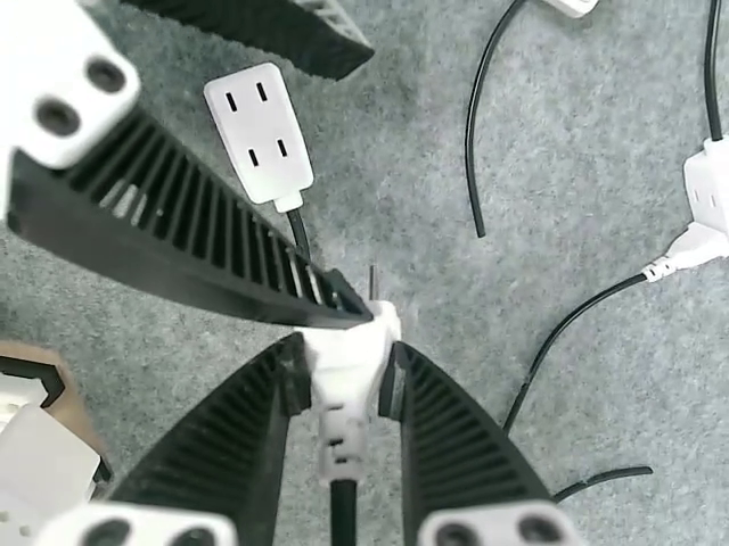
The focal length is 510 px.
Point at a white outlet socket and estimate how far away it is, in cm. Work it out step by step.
Location: (259, 137)
Endpoints: (238, 72), (286, 211)
Size in the image = √((286 - 238)² + (211 - 72)²) = 147 px
Real size ≈ 5.6 cm
Depth = focal length · real size / size in the image = 510 · 5.6 / 147 = 19.4 cm
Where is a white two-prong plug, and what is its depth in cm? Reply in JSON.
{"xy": [349, 381], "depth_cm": 11.7}
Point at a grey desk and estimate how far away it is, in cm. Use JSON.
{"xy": [594, 228], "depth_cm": 26.2}
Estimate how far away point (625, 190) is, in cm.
25.8
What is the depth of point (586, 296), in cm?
27.5
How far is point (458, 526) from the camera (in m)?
0.074
